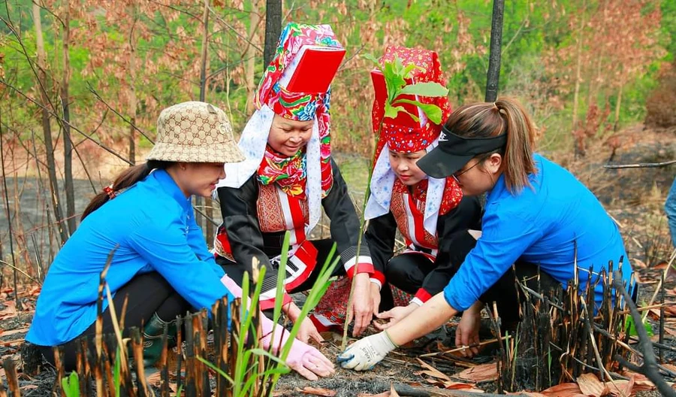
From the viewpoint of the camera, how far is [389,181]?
3318mm

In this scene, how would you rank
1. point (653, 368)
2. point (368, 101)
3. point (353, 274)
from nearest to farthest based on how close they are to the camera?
1. point (653, 368)
2. point (353, 274)
3. point (368, 101)

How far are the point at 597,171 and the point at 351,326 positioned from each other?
9.71 metres

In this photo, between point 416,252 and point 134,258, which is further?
point 416,252

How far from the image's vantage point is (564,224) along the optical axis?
2.61 m

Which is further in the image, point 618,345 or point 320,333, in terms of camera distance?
point 320,333

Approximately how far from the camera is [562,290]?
2438 millimetres

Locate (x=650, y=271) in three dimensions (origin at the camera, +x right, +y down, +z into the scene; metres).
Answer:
(2.49, 0.58, 5.10)

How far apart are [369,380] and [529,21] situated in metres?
13.5

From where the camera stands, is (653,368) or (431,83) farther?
(431,83)

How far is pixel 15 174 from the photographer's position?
4934 millimetres

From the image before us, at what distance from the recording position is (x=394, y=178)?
3316 mm

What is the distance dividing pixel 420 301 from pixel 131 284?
131 centimetres

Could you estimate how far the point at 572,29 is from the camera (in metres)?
15.7

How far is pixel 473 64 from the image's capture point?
16.1 meters

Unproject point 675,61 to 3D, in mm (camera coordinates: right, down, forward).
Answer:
(7173, -2912, 13562)

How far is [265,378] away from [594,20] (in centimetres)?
1463

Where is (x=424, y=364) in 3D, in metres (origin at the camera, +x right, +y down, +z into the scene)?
(0.38, 0.73, 2.82)

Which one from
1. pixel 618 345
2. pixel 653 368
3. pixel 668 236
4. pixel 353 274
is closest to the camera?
pixel 653 368

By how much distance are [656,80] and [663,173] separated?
433 centimetres

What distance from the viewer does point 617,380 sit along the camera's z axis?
233 cm

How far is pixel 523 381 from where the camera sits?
2414mm

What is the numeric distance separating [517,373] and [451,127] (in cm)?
100
